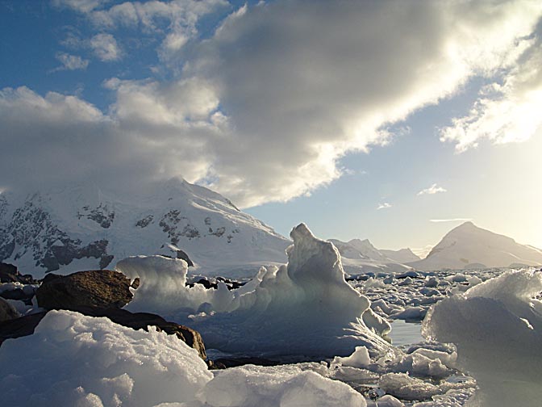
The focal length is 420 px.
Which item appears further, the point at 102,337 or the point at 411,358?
the point at 411,358

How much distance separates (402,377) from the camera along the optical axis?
4965 mm

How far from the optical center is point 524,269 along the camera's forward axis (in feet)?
15.6

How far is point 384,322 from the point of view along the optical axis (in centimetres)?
933

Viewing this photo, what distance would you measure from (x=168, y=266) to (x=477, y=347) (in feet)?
26.8

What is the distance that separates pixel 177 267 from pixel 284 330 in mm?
3822

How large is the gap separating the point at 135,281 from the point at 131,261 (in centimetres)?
468

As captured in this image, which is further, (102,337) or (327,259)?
(327,259)

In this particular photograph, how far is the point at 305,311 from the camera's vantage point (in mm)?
8859

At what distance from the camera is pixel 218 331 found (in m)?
8.84

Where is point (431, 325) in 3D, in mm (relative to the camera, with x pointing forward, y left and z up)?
(4520, -1741, -1322)

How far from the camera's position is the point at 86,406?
1966 millimetres

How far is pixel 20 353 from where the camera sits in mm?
2465

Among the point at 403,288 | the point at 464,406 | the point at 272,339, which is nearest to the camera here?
the point at 464,406

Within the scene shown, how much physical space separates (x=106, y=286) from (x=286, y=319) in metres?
5.30

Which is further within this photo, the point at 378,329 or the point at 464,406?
the point at 378,329

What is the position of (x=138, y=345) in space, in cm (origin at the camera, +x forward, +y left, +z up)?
(246, 78, -84)

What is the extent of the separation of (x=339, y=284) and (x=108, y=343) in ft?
22.5

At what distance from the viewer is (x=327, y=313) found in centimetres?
855

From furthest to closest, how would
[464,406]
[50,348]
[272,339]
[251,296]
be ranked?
[251,296], [272,339], [464,406], [50,348]

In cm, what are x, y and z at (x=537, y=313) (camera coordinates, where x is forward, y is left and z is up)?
(453, -289, -119)

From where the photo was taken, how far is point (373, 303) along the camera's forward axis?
16.0 metres

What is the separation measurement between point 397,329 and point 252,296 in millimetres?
3797
